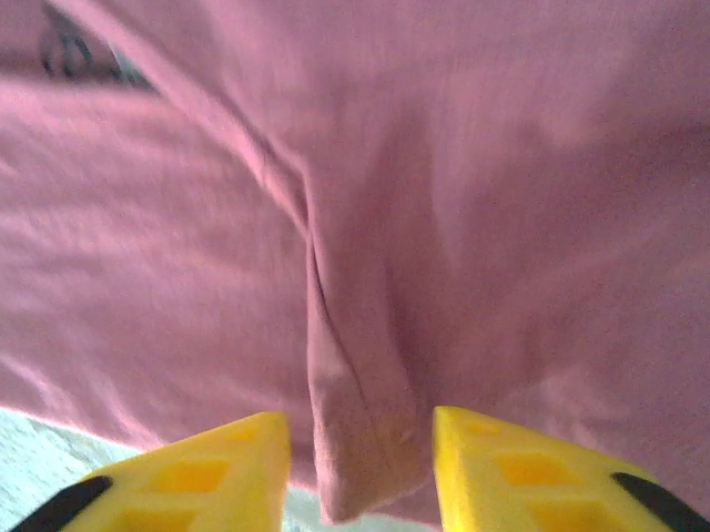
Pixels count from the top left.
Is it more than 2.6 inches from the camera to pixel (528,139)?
yes
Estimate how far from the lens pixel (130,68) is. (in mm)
112 millimetres
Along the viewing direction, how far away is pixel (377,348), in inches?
4 inches
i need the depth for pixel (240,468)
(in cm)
7 centimetres
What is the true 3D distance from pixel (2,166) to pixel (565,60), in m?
0.15 metres
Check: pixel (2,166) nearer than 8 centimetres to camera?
no
